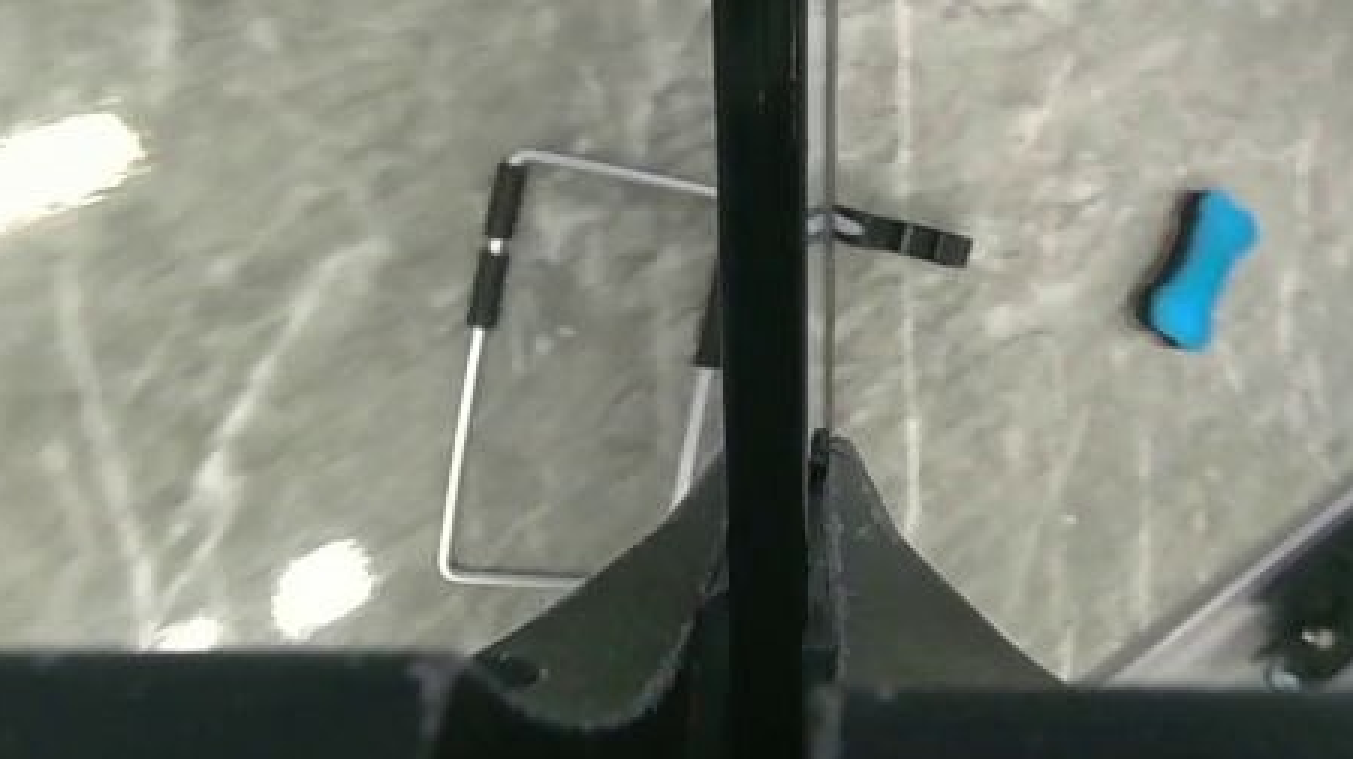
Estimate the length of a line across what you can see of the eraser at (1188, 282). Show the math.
Physical size ~ 7.5 cm
Opposite edges: (1161, 341), (1228, 196)
Size in pixels = sqrt((1228 - 1161)**2 + (341 - 196)**2) = 160 px
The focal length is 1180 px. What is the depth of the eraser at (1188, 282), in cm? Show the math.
Distance from the camera = focal length * physical size / size in pixels = 1180 * 7.5 / 160 = 55.3 cm
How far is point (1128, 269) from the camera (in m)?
0.536
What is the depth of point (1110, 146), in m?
0.525
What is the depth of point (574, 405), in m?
0.424
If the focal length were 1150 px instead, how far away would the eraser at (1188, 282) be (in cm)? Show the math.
Distance from the camera = focal length * physical size / size in pixels = 1150 * 7.5 / 160 = 53.9 cm
